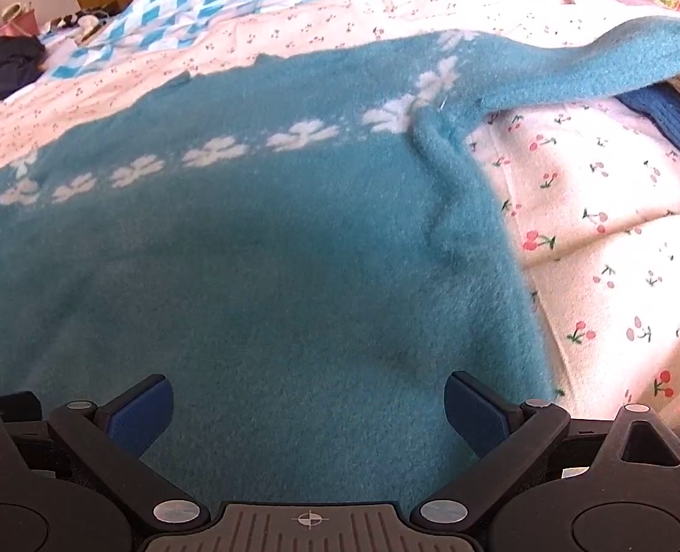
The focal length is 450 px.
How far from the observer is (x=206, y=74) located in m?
0.469

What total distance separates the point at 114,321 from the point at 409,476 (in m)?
0.176

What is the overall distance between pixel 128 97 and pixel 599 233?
0.526 m

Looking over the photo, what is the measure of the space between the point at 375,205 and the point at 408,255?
4.4 centimetres

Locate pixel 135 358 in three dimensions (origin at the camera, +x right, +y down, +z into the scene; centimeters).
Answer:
(-10.2, 4.2, 21.1)

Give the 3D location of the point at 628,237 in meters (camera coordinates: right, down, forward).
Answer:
(0.142, -0.018, 0.192)

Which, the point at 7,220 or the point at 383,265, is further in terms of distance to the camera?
the point at 7,220

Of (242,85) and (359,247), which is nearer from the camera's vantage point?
(359,247)

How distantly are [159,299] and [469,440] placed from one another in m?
0.185

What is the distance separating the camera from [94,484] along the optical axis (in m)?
0.062

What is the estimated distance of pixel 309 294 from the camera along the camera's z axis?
222 mm

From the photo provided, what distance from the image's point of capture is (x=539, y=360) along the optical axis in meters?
0.166

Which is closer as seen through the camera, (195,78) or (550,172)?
(550,172)

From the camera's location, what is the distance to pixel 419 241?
9.34 inches

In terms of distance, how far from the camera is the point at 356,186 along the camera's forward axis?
272 millimetres

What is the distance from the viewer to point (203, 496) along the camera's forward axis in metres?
0.160

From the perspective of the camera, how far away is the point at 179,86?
44.6 centimetres
